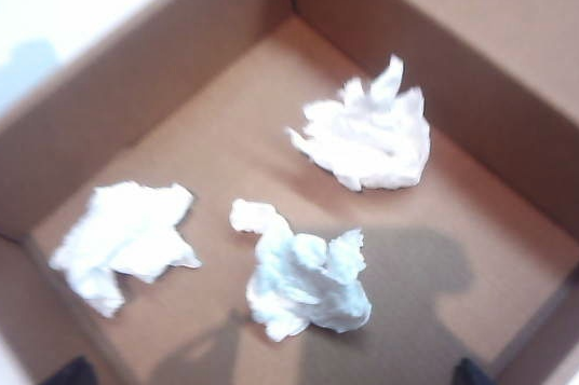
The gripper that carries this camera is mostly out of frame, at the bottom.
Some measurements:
Q1. Would the gripper still be short of the low brown cardboard paper box at pixel [510, 261] after advancing 0.06 m in the direction it points?
(a) No
(b) Yes
A1. b

Q2. Is the gripper more to the left than the low brown cardboard paper box at pixel [510, 261] is?
(a) Yes
(b) No
A2. a

